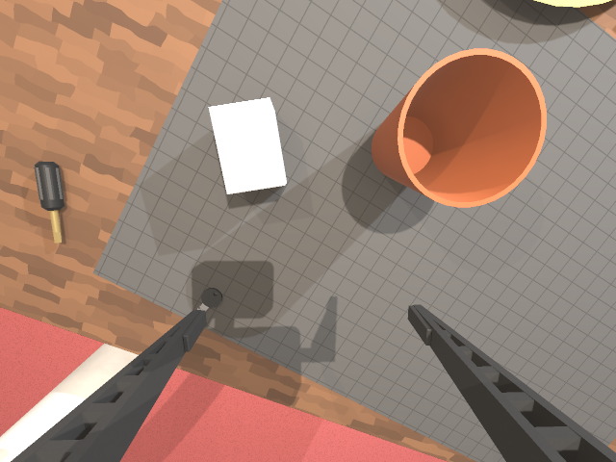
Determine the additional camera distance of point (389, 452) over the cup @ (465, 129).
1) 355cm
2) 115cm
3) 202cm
2

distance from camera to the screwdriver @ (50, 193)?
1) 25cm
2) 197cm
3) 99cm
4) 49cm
1

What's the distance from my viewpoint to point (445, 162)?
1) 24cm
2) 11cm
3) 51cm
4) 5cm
1

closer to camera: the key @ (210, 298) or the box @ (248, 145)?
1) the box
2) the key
1

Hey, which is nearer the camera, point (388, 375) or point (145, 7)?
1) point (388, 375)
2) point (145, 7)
2

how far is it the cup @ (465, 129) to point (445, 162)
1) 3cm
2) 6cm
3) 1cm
1

